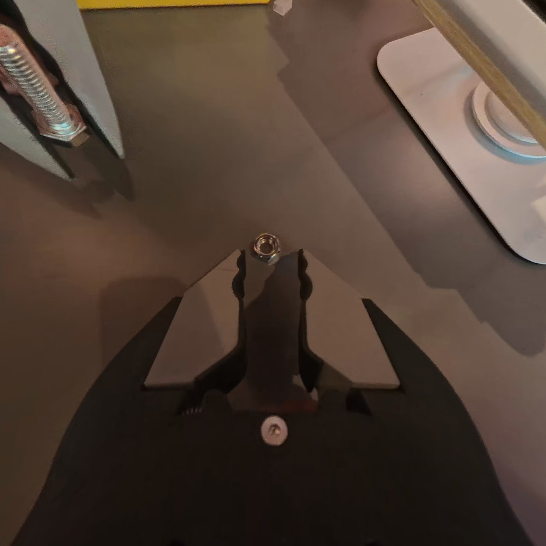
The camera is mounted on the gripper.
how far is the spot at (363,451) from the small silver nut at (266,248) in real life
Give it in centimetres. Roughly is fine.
I get 12 centimetres.
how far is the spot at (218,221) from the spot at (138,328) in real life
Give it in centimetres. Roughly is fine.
I get 8 centimetres.
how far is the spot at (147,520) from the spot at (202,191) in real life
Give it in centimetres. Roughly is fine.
I get 16 centimetres.
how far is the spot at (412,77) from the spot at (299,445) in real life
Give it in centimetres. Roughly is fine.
I get 28 centimetres.
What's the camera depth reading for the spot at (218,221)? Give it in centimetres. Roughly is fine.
Roughly 16 centimetres from the viewpoint.
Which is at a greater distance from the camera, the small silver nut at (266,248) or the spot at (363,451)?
Farther: the small silver nut at (266,248)
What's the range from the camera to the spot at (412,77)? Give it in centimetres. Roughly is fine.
The camera is 20 centimetres from the spot at (412,77).
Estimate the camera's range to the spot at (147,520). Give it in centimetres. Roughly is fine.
Around 4 centimetres.
